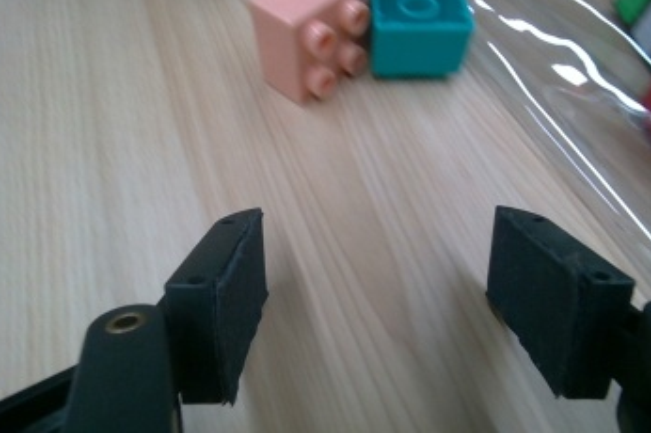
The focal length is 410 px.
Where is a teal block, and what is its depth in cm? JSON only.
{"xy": [422, 23], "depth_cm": 13.6}
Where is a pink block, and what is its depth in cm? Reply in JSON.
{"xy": [309, 14], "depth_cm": 11.7}
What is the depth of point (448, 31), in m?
0.129
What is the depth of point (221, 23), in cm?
16.6
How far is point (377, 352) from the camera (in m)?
0.101
